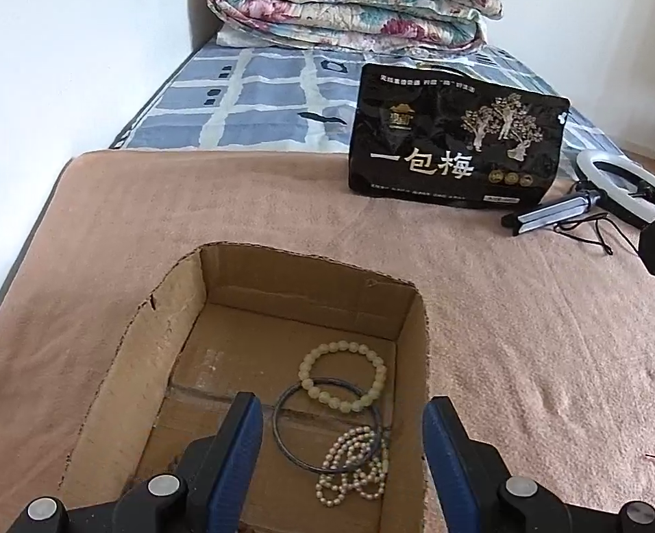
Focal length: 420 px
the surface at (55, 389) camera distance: 26 cm
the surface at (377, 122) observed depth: 41 cm
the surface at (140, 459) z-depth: 23 cm
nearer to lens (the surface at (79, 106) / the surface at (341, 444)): The surface at (341, 444)
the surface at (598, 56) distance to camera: 136 cm
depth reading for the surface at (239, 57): 90 cm
